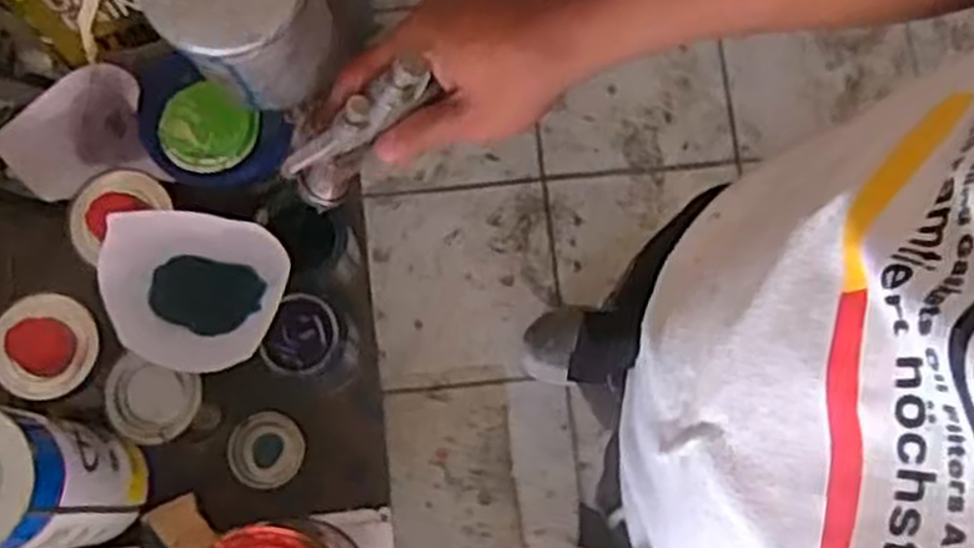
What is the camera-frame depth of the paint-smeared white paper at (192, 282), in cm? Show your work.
Edges: (95, 269), (291, 269)
Physical size across the line of sight ~ 13.0 cm
Size in the image = 291 - 95 = 196 px
Focal length ~ 950 px
Depth = focal length * physical size / size in the image = 950 * 13.0 / 196 = 63.0 cm
